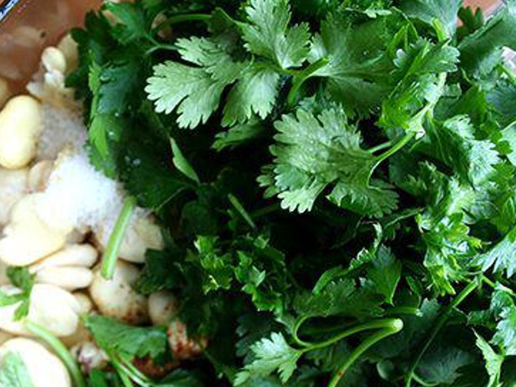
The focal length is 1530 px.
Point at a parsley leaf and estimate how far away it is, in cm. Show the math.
Position in the image: (324, 166)
Edge pixels: (275, 139), (396, 205)
Span in the image = √((396 − 275)² + (205 − 139)²) = 138 px
Actual span ≈ 3.8 cm
Depth = focal length × actual span / span in the image = 1530 × 3.8 / 138 = 42.1 cm
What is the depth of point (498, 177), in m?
0.421
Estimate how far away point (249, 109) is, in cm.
42.8
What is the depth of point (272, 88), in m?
0.430
